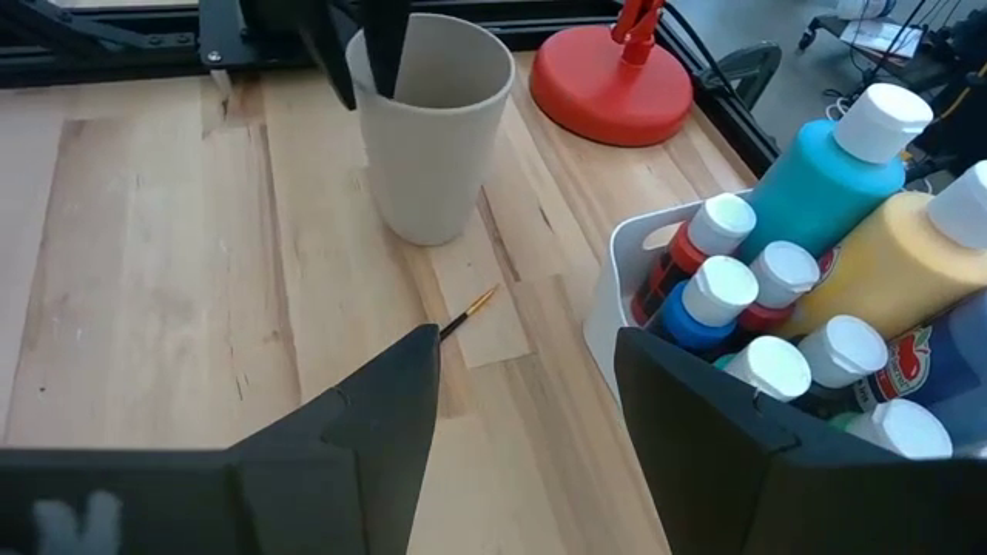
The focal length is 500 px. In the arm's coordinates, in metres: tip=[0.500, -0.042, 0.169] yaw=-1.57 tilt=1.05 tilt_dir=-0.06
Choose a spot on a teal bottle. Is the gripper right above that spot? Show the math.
Teal bottle: pixel (835, 176)
Spot straight below the gripper: (469, 541)
Error right in the picture ≈ 0.146 m
Error up in the picture ≈ 0.120 m
Picture right, in the arm's axes = (cos(yaw), sin(yaw)) = (cos(-1.57), sin(-1.57)) = (0.001, -1.000)
Picture up, in the arm's axes = (-sin(yaw), cos(yaw)) = (1.000, 0.001)
Move = error right · picture right + error up · picture up = 0.146 · (0.001, -1.000) + 0.120 · (1.000, 0.001) = (0.120, -0.146) m
Goal = tip + move = (0.500, -0.042) + (0.120, -0.146) = (0.620, -0.188) m
Length of the move = √(0.120² + (-0.146)²) = 0.189 m
Lined up (within 0.02 m)? 0.189 ≥ 0.02, so no
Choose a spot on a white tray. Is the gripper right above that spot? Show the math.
White tray: pixel (628, 256)
Spot straight below the gripper: (469, 541)
Error right in the picture ≈ 0.082 m
Error up in the picture ≈ 0.137 m
Picture right, in the arm's axes = (cos(yaw), sin(yaw)) = (cos(-1.57), sin(-1.57)) = (0.001, -1.000)
Picture up, in the arm's axes = (-sin(yaw), cos(yaw)) = (1.000, 0.001)
Move = error right · picture right + error up · picture up = 0.082 · (0.001, -1.000) + 0.137 · (1.000, 0.001) = (0.137, -0.082) m
Goal = tip + move = (0.500, -0.042) + (0.137, -0.082) = (0.637, -0.124) m
Length of the move = √(0.137² + (-0.082)²) = 0.160 m
Lined up (within 0.02 m)? 0.160 ≥ 0.02, so no
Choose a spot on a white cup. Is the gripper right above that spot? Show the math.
White cup: pixel (429, 130)
Spot straight below the gripper: (469, 541)
Error right in the picture ≈ -0.035 m
Error up in the picture ≈ 0.157 m
Picture right, in the arm's axes = (cos(yaw), sin(yaw)) = (cos(-1.57), sin(-1.57)) = (0.001, -1.000)
Picture up, in the arm's axes = (-sin(yaw), cos(yaw)) = (1.000, 0.001)
Move = error right · picture right + error up · picture up = -0.035 · (0.001, -1.000) + 0.157 · (1.000, 0.001) = (0.157, 0.035) m
Goal = tip + move = (0.500, -0.042) + (0.157, 0.035) = (0.657, -0.007) m
Length of the move = √(0.157² + 0.035²) = 0.161 m
Lined up (within 0.02 m)? 0.161 ≥ 0.02, so no
